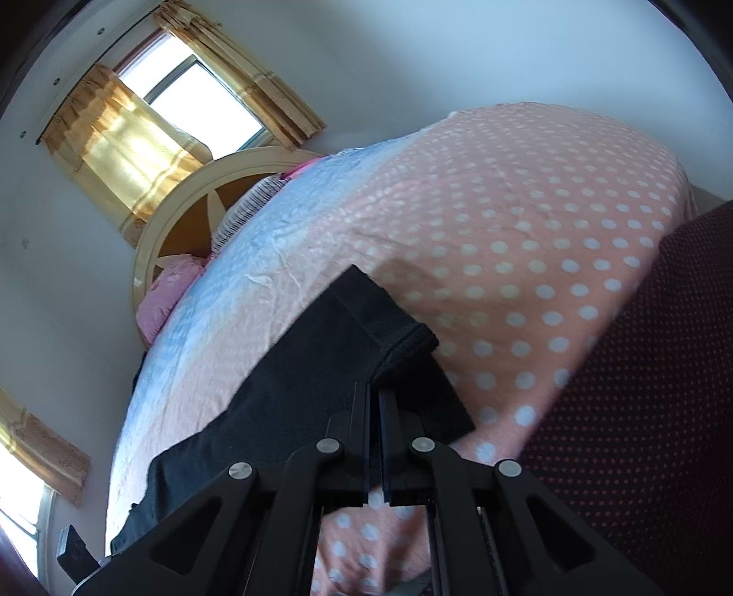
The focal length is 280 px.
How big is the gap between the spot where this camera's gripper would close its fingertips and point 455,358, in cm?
4.9

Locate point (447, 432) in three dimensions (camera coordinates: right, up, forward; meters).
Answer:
(0.037, -0.055, 0.122)

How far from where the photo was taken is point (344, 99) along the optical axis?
61.91 inches

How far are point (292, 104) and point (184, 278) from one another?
1299 millimetres

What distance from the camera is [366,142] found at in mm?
1770

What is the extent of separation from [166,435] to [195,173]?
5.719ft

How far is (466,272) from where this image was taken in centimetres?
17.1

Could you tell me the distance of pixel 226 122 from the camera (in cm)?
146.2

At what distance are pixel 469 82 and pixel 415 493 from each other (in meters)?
1.48

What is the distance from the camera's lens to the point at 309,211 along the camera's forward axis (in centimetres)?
59.3

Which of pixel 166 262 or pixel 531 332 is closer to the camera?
pixel 531 332

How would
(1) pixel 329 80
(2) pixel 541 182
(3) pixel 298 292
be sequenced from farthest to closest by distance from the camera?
(1) pixel 329 80, (3) pixel 298 292, (2) pixel 541 182

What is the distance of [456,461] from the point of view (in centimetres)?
6.9

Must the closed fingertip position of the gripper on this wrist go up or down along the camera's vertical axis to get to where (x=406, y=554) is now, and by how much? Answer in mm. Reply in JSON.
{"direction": "down", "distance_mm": 82}

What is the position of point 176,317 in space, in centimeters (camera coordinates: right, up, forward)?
(-90.2, -1.4, 109.7)

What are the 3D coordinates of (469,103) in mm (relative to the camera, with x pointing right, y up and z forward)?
(498, 1049, 1041)

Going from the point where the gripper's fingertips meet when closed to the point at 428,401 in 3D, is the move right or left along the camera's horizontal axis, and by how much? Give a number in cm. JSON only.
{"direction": "right", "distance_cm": 2.7}

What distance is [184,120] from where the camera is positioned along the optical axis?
1309 mm

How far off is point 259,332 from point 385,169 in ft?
1.00

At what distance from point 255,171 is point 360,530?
1959 mm

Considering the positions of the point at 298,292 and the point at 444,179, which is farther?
the point at 298,292

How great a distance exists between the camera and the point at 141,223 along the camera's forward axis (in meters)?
1.41

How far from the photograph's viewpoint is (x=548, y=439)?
0.09 m

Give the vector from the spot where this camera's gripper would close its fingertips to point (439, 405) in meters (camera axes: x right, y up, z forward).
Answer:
(0.032, -0.006, -0.003)

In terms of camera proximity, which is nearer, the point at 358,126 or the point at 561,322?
the point at 561,322

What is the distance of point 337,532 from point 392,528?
3.4 centimetres

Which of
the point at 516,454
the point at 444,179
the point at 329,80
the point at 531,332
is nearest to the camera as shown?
the point at 516,454
